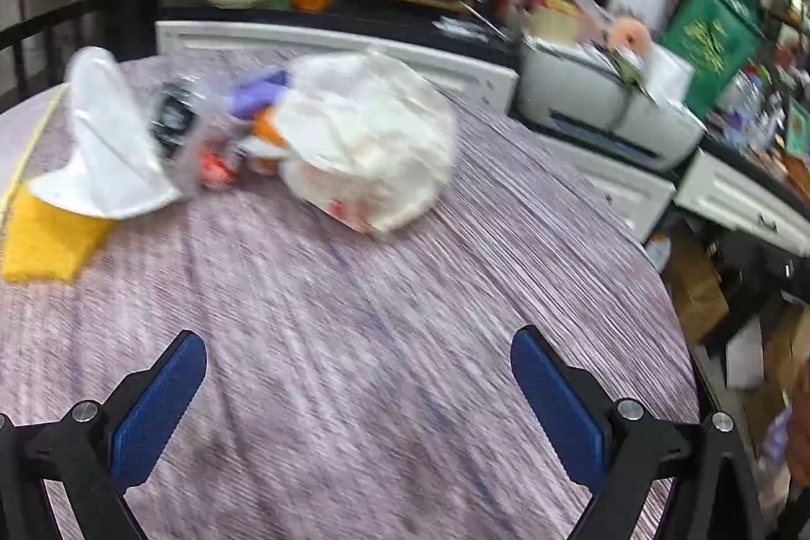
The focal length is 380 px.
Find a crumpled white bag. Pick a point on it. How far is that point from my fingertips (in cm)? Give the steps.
Where the fingertips would meet: at (357, 322), depth ≈ 13.1 cm
Crumpled white bag: at (370, 142), depth ≈ 20.1 cm
Forward = object depth - fingertip depth = 20.1 - 13.1 = 7.0 cm
Right of the fingertips ≈ 0.7 cm
Down from the fingertips ≈ -7.8 cm
Straight-line distance = sqrt(forward^2 + right^2 + down^2) = sqrt(7.0^2 + 0.7^2 + (-7.8)^2) = 10.5 cm
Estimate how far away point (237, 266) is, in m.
0.208
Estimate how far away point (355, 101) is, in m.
0.219
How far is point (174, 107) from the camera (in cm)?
19.5
